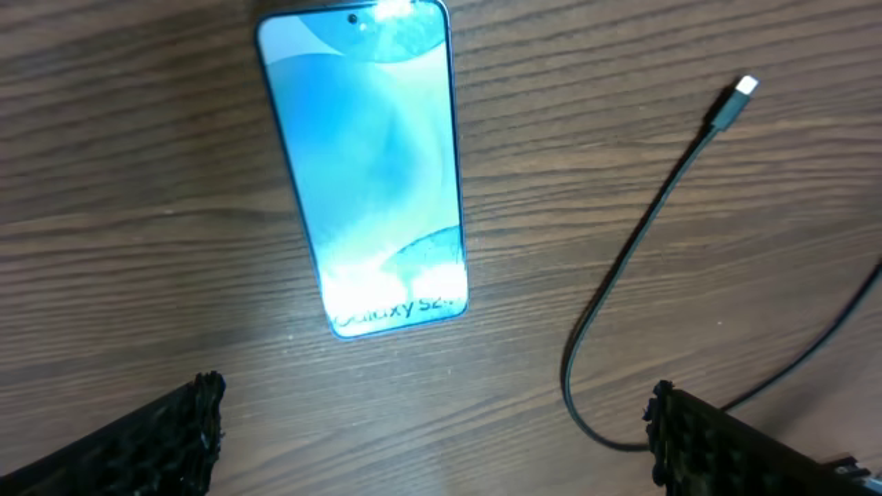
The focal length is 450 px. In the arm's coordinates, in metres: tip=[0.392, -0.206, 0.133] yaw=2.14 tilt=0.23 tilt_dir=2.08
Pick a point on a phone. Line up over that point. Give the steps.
Phone: at (356, 57)
Spot straight below the gripper: (377, 198)
Error right in the picture: about -0.006 m
Error up in the picture: about 0.061 m
Picture right, in the arm's axes = (cos(yaw), sin(yaw)) = (cos(2.14), sin(2.14)) = (-0.539, 0.842)
Picture up, in the arm's axes = (-sin(yaw), cos(yaw)) = (-0.842, -0.539)
Move = error right * picture right + error up * picture up = -0.006 * (-0.539, 0.842) + 0.061 * (-0.842, -0.539) = (-0.048, -0.038) m
Target = tip + move = (0.392, -0.206) + (-0.048, -0.038) = (0.344, -0.244) m
Length of the move = sqrt((-0.048)^2 + (-0.038)^2) = 0.061 m
Lined up before moving (within 0.02 m)? 0.061 >= 0.02, so no
